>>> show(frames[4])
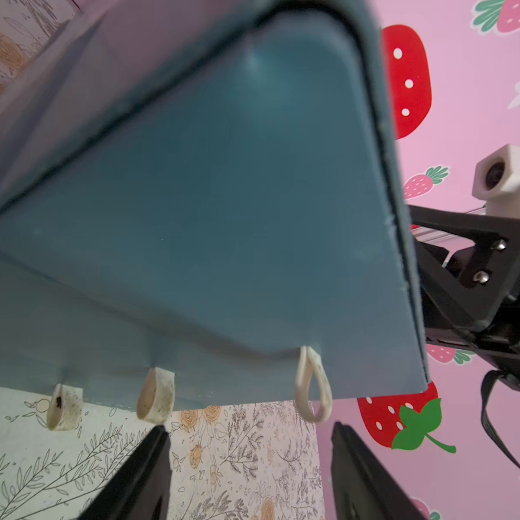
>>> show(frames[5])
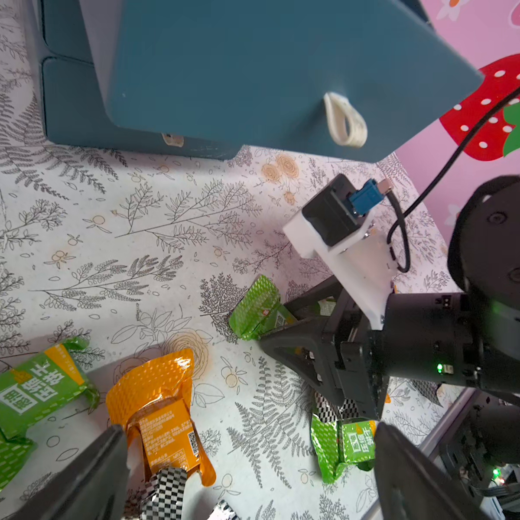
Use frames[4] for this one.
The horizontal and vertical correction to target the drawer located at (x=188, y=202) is 1 centimetre left and 7 centimetres up.
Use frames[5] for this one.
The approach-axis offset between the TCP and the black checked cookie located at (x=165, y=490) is 3 centimetres.
